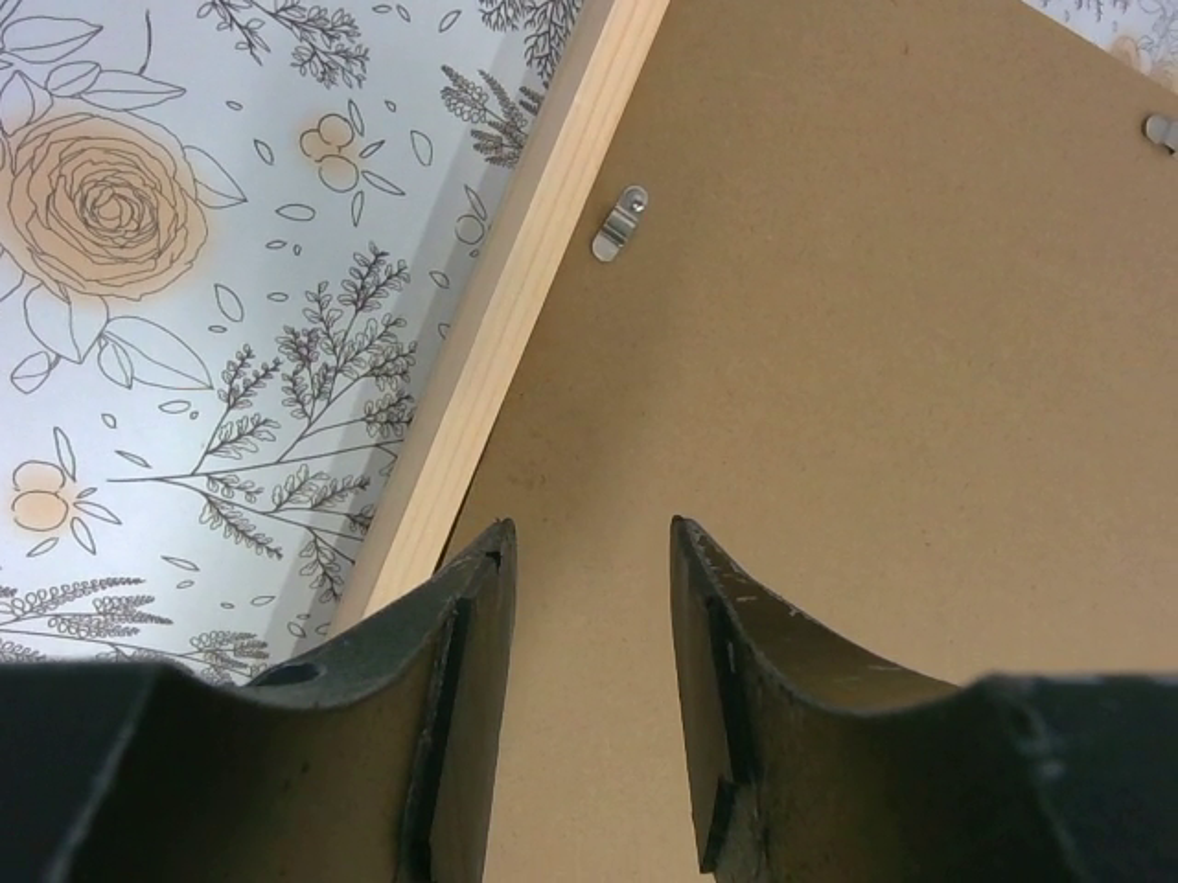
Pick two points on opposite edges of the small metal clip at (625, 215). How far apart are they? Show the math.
True span ≈ 2.4 cm
Edge pixels: (600, 258), (643, 187)
Span in pixels = √((643 − 600)² + (258 − 187)²) = 83 px
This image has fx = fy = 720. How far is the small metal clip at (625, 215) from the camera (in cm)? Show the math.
Distance from the camera = focal length × true span ÷ span in pixels = 720 × 2.4 ÷ 83 = 20.8 cm
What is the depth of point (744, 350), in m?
0.236
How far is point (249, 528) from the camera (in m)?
0.194
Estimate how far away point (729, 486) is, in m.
0.246
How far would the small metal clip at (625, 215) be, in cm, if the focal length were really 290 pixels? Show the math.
Distance from the camera = focal length × true span ÷ span in pixels = 290 × 2.4 ÷ 83 = 8.4 cm
